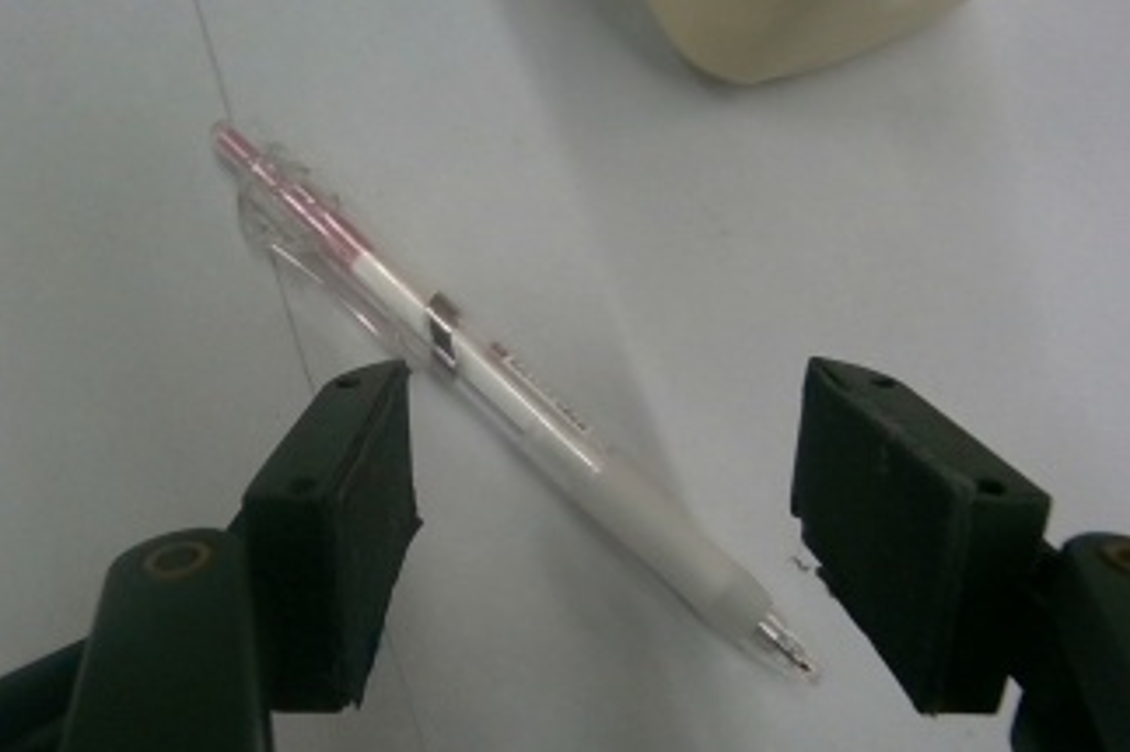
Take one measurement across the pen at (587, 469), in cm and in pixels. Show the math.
Real size: about 14.6 cm
Endpoints: (230, 168), (811, 658)
Apparent size = sqrt((811 - 230)^2 + (658 - 168)^2) = 760 px
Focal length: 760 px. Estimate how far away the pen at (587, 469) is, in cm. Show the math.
Distance from the camera = focal length * real size / apparent size = 760 * 14.6 / 760 = 14.6 cm
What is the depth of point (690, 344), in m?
0.152
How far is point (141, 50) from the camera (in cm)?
15.2
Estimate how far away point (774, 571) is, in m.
0.145
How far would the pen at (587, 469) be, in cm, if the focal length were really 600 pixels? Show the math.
Distance from the camera = focal length * real size / apparent size = 600 * 14.6 / 760 = 11.5 cm
